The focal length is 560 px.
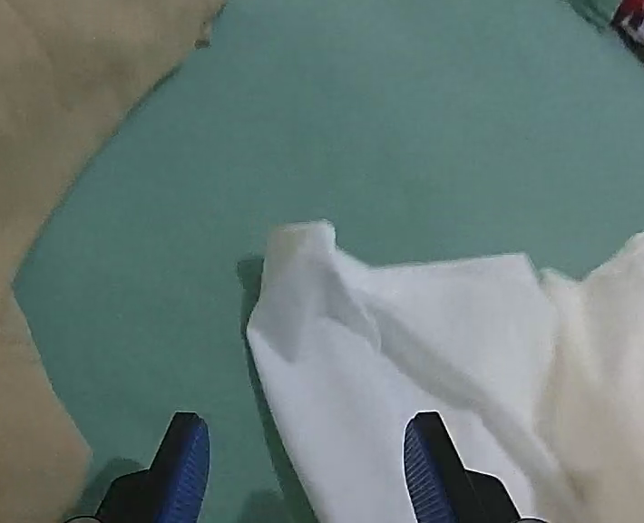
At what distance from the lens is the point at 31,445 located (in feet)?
0.343

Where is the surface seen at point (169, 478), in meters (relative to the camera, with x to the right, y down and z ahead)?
(-0.026, 0.037, 0.089)

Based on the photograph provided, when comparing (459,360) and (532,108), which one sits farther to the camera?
(532,108)

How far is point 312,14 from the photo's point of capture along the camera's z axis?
0.324 m

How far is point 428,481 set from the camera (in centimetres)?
9.7

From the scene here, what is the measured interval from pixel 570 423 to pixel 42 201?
19.3 cm

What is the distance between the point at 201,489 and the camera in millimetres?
108

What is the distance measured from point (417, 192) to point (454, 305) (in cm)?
7.9

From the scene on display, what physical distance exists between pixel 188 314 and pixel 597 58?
843 millimetres

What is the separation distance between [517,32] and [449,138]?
13.93 inches

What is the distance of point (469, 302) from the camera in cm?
20.4

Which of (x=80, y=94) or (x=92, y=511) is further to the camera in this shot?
(x=80, y=94)

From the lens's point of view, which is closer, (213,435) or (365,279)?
(213,435)

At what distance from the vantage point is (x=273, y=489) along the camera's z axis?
14.5 centimetres

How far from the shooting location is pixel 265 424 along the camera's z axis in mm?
155

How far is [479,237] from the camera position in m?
0.269

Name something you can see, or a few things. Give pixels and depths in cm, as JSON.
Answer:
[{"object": "green bed", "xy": [404, 69], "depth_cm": 34.1}, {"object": "white cloth", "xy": [541, 404], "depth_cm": 19.1}]

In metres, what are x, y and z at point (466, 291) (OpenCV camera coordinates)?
(0.055, 0.011, 0.207)
